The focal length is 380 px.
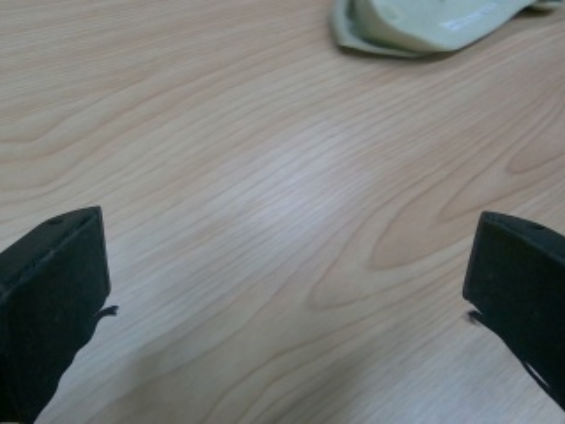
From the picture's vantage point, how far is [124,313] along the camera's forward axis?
0.117 meters

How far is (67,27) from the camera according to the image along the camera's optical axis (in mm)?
196

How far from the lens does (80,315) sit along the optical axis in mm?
75

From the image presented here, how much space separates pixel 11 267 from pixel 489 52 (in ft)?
0.874

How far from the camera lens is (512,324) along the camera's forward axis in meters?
0.083

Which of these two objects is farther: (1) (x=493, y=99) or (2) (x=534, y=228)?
(1) (x=493, y=99)

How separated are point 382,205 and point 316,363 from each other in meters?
0.069

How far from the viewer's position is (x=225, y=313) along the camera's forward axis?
12.3 centimetres

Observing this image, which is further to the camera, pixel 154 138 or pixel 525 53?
pixel 525 53

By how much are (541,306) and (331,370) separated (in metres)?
0.062

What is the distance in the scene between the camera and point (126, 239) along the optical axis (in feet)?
0.432

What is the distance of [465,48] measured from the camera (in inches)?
9.31

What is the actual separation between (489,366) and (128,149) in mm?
154

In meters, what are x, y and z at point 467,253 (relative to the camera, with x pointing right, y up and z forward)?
(0.070, -0.016, 0.152)

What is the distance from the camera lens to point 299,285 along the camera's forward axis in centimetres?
13.3

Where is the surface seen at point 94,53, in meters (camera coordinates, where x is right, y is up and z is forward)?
(-0.096, 0.080, 0.187)

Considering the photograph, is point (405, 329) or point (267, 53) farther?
point (267, 53)

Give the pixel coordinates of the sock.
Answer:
(433,22)
